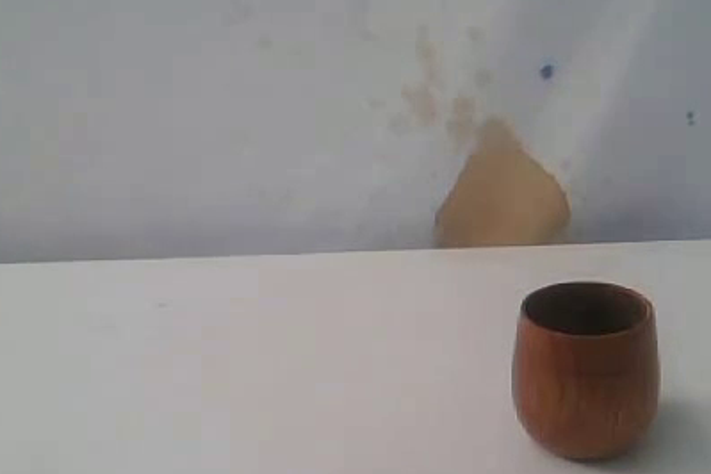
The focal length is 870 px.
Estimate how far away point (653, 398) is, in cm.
42.8
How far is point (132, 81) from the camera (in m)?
0.66
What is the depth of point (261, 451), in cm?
47.7
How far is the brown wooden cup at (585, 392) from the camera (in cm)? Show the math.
Physical size: about 9.0 cm
Opposite edges: (585, 282), (585, 458)
Size in the image = 458 - 282 = 176 px
Distance from the camera = focal length * physical size / size in the image = 870 * 9.0 / 176 = 44.5 cm
